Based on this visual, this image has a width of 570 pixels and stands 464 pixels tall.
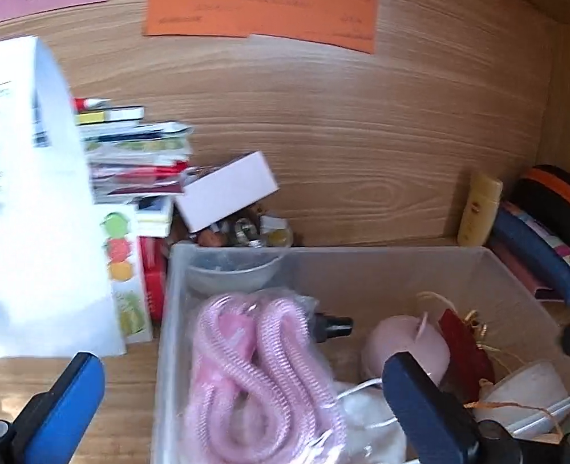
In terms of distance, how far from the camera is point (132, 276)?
21.6 cm

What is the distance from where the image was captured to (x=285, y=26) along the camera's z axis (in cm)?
27.2

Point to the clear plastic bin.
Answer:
[164,374]

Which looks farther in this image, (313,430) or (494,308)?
(494,308)

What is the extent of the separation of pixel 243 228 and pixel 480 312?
0.217m

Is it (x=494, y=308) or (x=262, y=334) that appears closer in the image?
(x=262, y=334)

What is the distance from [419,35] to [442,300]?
0.262 m

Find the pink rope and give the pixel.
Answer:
(261, 390)

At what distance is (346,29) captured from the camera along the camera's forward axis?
287 mm

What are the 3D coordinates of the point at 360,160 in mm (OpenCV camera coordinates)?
(80, -75, 358)

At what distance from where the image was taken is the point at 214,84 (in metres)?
0.281

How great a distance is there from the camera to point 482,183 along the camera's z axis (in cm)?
37.8

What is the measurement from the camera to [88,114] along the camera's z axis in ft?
0.698

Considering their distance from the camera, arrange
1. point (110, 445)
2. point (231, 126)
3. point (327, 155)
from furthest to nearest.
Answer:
point (327, 155) → point (231, 126) → point (110, 445)

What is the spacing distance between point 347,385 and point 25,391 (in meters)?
0.213

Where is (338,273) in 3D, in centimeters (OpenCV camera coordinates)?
(3.9, 2.9, 25.2)

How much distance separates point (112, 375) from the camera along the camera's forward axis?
0.679 ft

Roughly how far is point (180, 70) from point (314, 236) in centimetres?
21.8

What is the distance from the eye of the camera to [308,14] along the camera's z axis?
27.1cm
